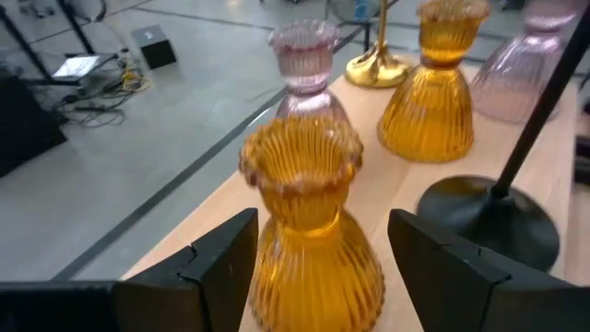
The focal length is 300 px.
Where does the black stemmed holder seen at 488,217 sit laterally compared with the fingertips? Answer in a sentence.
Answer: The left/right displacement of the black stemmed holder seen at 488,217 relative to the tool tip is 9 centimetres right.
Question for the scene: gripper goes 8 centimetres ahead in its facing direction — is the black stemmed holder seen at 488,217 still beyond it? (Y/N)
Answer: N
